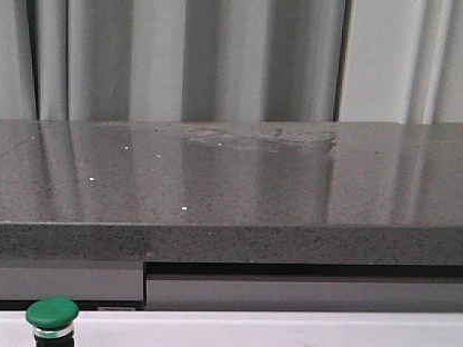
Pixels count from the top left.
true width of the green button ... 37 mm.
